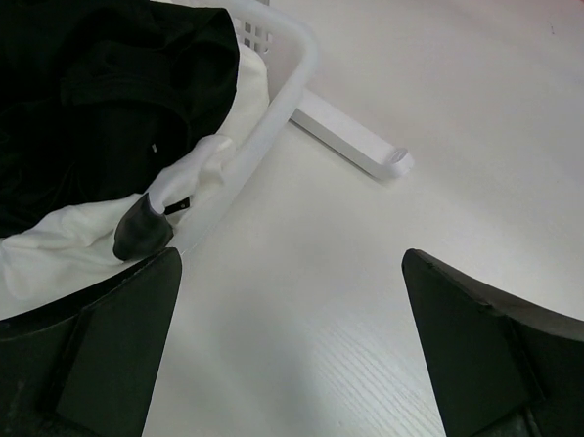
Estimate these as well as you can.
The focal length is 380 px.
**In the camera view, which horizontal direction from the gripper is the black garment seen at (108, 80) in?**
Left

**Is the white basket seen at (284, 42) on the left-hand side of the gripper?**
Yes

**Is the white basket seen at (284, 42) a place that the black garment seen at (108, 80) reaches by moving closer to the camera or farther from the camera?**
Farther

